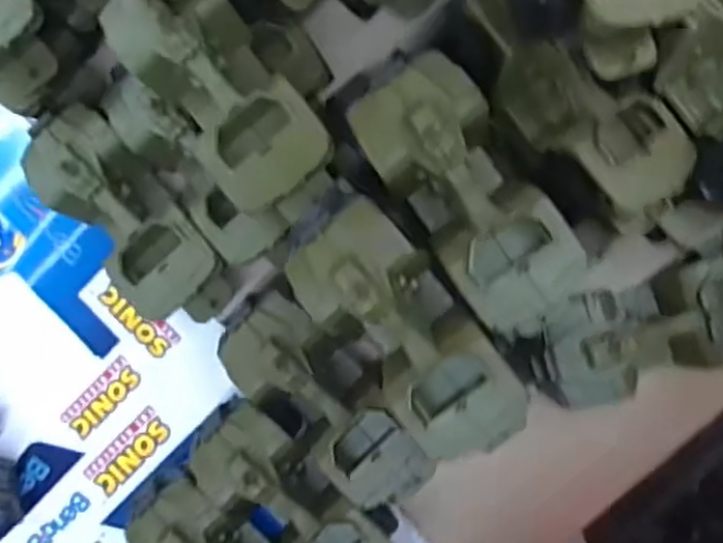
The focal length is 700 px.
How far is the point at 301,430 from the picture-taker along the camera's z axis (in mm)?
571

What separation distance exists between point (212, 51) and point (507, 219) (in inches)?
8.94

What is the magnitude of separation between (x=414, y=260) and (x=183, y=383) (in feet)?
0.881

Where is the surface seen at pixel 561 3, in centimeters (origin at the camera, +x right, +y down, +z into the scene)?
(10.9, -14.3, 38.7)

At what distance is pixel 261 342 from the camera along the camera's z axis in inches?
20.90

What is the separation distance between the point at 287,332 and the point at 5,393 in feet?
0.913

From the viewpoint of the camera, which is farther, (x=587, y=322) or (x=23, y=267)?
(x=23, y=267)

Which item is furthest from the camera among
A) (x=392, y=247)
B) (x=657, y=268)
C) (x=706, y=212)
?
(x=657, y=268)

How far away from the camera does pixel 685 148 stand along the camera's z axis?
439 mm

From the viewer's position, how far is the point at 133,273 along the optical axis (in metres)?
0.554

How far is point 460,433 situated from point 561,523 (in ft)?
0.613

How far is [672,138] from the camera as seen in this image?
0.442 m

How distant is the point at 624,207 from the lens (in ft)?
1.391

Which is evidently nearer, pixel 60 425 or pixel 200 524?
pixel 200 524

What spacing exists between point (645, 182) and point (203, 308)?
34.6 cm

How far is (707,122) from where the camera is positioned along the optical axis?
17.34 inches

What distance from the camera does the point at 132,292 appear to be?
0.548 meters

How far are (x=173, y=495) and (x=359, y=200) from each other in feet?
0.914

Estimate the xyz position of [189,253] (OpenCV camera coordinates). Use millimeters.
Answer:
(-129, -12, 544)

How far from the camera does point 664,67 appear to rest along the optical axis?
433mm

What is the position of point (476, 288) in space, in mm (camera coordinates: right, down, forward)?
(72, 11, 430)

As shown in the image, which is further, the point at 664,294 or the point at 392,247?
the point at 664,294

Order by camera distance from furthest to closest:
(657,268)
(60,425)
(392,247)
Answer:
(60,425) → (657,268) → (392,247)
